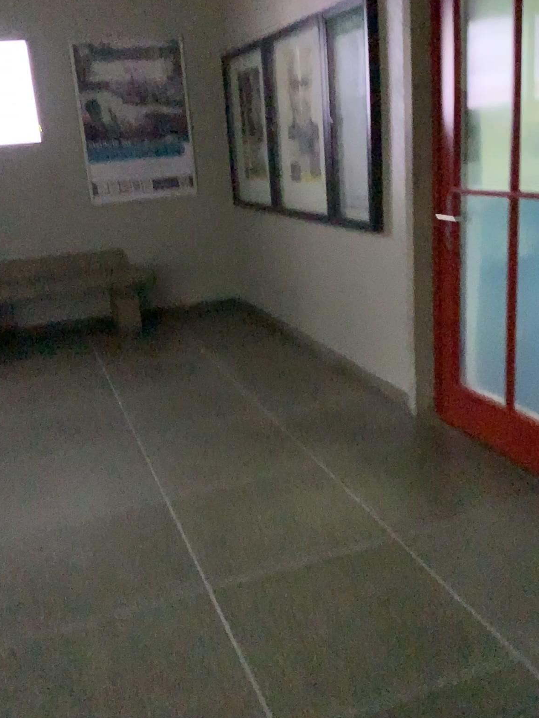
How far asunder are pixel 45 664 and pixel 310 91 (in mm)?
3341

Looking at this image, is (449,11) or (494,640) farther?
(449,11)

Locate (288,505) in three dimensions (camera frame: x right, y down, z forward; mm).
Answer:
(77, 577, 2935)

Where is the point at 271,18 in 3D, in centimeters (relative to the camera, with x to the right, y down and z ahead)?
(1, -219, 470)

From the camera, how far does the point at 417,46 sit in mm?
3278

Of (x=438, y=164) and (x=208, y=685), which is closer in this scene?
(x=208, y=685)

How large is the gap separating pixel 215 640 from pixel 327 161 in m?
2.83

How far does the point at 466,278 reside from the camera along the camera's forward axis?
10.7ft

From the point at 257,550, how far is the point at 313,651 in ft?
1.85

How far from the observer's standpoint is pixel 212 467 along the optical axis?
3.34 metres

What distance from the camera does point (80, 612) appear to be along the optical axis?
2364 mm

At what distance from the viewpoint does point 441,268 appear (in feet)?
11.1

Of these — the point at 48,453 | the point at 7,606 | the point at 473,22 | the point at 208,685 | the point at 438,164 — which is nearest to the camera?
the point at 208,685

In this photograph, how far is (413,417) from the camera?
3702mm

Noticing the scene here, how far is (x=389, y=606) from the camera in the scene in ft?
7.47

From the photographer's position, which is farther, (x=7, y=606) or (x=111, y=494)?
(x=111, y=494)

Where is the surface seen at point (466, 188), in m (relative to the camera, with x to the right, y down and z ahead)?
(0.84, -0.73, 3.15)

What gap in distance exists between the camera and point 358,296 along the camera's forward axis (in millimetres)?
4162

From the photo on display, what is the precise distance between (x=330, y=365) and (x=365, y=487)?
1.66m

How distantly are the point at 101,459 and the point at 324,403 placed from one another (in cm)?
123

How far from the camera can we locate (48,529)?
9.48ft

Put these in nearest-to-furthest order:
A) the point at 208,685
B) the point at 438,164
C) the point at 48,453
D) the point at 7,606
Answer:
the point at 208,685 → the point at 7,606 → the point at 438,164 → the point at 48,453

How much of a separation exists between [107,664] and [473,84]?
2524mm
